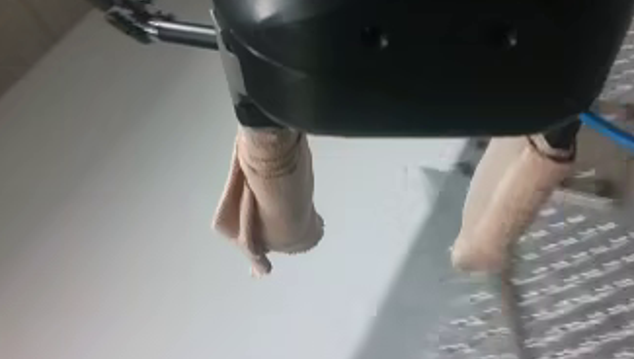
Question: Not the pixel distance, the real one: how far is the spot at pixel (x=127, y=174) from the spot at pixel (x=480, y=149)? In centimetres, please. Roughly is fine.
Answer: I get 35 centimetres.

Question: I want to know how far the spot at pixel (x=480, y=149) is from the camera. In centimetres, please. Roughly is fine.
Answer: The spot at pixel (x=480, y=149) sits about 47 centimetres away.

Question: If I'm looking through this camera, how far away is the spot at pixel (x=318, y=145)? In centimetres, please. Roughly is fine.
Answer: Its depth is about 55 centimetres.

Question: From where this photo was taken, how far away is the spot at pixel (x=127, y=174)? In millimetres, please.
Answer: Around 617 millimetres.

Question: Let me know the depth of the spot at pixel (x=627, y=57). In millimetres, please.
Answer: Maybe 489 millimetres.

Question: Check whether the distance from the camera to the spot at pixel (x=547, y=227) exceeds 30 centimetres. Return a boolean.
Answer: true

